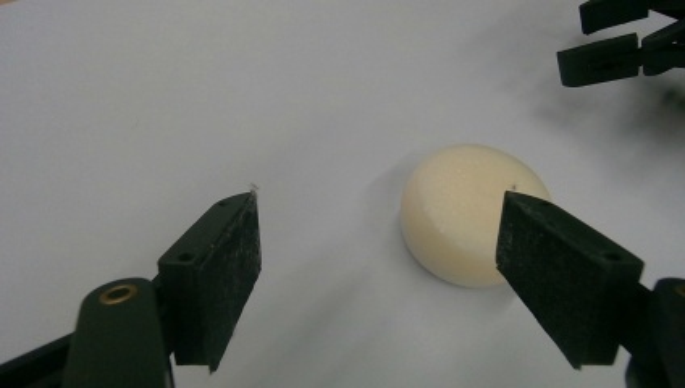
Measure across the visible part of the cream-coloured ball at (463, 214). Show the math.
Actual span ≈ 6.5 cm
Endpoints: (433, 271), (499, 151)
Span in pixels = √((499 - 433)² + (271 - 151)²) = 137 px
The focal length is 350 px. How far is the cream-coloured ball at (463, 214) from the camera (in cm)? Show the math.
Depth = focal length × actual span / span in pixels = 350 × 6.5 / 137 = 16.6 cm
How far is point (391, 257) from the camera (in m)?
0.172
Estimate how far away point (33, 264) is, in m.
0.162
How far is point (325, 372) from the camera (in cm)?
14.2
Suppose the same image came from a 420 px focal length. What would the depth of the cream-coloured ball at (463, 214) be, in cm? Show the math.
Depth = focal length × actual span / span in pixels = 420 × 6.5 / 137 = 19.9 cm
